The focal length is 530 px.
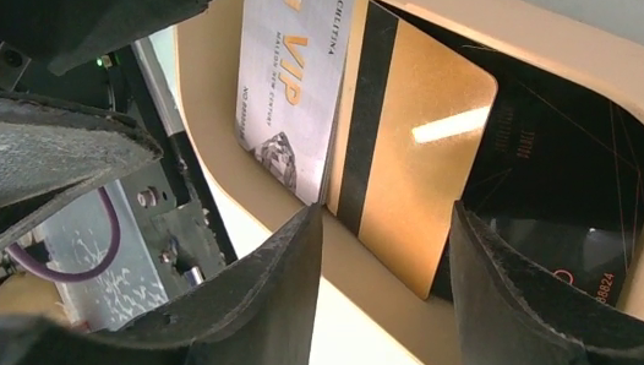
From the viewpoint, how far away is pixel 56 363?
0.124ft

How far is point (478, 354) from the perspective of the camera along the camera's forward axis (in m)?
0.100

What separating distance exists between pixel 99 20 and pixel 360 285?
11.2cm

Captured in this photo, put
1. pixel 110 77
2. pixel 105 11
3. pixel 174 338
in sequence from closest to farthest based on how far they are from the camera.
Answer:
pixel 174 338
pixel 105 11
pixel 110 77

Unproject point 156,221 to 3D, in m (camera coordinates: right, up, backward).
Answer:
(-0.118, -0.027, -0.400)

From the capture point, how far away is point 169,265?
0.407 meters

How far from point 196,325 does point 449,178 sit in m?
0.089

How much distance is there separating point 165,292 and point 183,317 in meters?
0.382

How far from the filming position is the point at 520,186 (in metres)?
0.129

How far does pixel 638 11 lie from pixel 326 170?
0.352ft

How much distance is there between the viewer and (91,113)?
0.119 m

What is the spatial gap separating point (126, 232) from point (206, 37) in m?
0.304

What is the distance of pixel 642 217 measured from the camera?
11.3cm

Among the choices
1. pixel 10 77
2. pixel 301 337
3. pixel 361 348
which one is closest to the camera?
pixel 301 337

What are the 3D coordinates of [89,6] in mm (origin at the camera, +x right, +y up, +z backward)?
(-66, 50, -157)

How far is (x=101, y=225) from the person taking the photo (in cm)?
52.4

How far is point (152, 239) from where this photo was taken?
420mm

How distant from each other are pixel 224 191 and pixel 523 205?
123 millimetres

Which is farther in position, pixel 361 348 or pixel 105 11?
pixel 361 348

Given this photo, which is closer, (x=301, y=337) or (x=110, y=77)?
(x=301, y=337)

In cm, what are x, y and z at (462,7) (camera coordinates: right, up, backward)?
(3.2, 4.0, -11.6)

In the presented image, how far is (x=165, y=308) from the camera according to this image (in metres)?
0.083
